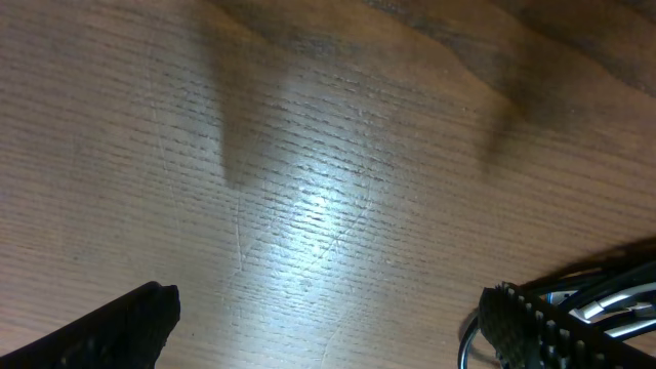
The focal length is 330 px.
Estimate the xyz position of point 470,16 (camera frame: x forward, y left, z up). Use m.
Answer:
(0.093, -0.039, 0.047)

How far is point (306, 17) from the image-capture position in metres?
0.09

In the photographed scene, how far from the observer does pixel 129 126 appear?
0.11 meters

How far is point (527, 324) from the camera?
7.9 centimetres

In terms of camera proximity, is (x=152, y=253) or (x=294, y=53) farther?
(x=152, y=253)

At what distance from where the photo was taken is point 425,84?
103 millimetres

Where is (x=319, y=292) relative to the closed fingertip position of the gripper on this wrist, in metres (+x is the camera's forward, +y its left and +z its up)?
(0.058, 0.004, -0.016)

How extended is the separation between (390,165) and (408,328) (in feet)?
0.31

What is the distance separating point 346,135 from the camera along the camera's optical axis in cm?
11.2

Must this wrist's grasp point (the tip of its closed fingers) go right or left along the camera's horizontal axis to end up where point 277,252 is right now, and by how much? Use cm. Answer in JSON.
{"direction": "left", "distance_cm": 2.2}

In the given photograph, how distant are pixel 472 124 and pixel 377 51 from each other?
0.130 ft

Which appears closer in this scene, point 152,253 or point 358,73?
point 358,73

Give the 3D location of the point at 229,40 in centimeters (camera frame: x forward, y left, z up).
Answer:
(9.7, 3.0, 4.2)

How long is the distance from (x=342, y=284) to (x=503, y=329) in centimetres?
7.4

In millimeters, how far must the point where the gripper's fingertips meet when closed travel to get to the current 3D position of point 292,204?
44

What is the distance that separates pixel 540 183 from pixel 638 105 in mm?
36

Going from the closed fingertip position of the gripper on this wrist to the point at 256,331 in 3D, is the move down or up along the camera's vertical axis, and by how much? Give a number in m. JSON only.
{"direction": "down", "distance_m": 0.042}

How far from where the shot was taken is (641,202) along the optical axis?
12.4 centimetres

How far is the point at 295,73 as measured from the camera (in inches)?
4.01

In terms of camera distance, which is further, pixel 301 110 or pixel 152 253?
pixel 152 253

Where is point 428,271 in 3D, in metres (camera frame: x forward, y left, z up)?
(0.145, -0.043, -0.038)

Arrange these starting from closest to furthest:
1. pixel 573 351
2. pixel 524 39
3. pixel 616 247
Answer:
pixel 573 351
pixel 524 39
pixel 616 247

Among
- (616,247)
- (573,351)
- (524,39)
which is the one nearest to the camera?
(573,351)

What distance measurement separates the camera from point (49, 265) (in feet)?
0.49

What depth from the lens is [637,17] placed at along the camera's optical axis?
92 mm

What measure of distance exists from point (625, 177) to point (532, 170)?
1.35 inches

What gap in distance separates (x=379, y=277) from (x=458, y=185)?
0.06m
